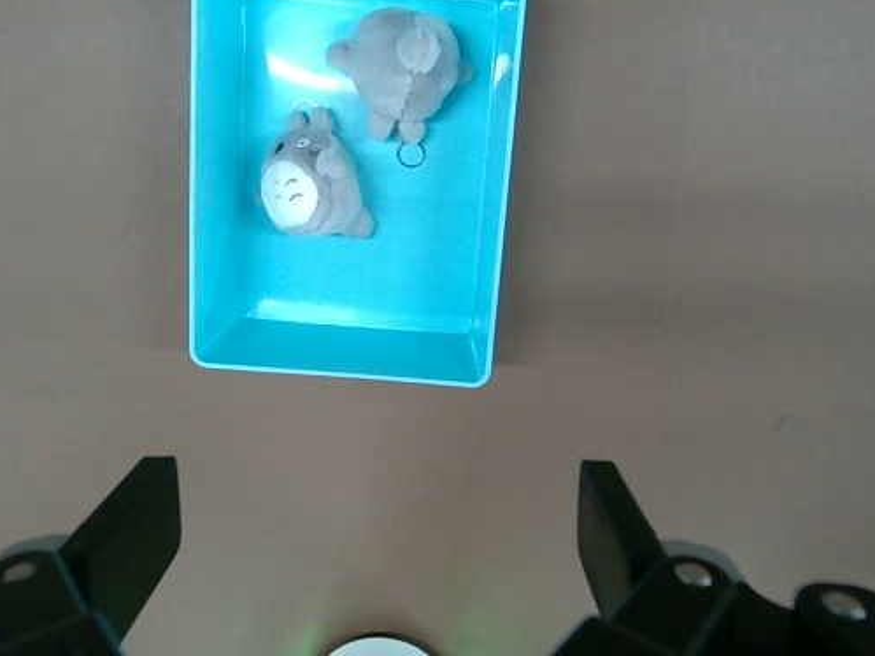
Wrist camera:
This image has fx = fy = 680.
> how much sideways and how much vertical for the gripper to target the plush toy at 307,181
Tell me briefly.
Roughly 8.0 centimetres left and 7.7 centimetres up.
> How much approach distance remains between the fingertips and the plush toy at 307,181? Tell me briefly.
About 38.4 centimetres along the axis.
